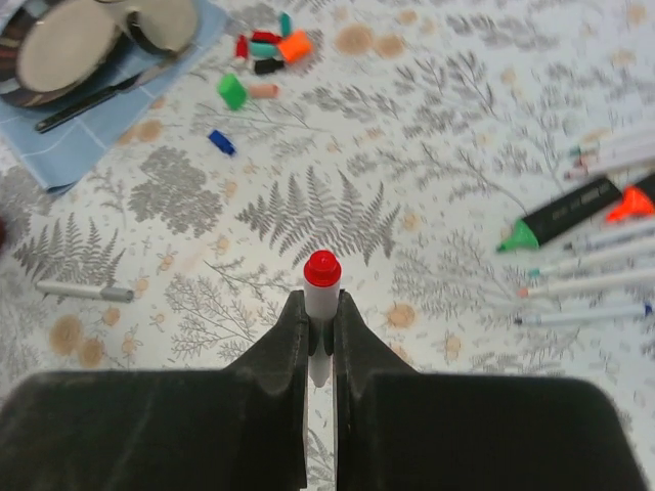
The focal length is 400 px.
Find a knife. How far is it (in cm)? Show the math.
Pixel: (154, 72)
Edges: (37, 131), (190, 52)
Size in pixels = √((190 − 37)² + (131 − 52)²) = 172 px
True size ≈ 21.9 cm
Depth = focal length × true size / size in pixels = 400 × 21.9 / 172 = 50.9 cm
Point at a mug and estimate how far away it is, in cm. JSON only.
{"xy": [162, 26], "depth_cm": 44.2}
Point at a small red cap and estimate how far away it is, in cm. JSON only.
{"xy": [321, 268], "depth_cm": 10.1}
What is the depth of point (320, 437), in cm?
31.2
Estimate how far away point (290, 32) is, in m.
0.442
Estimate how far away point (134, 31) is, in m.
0.409
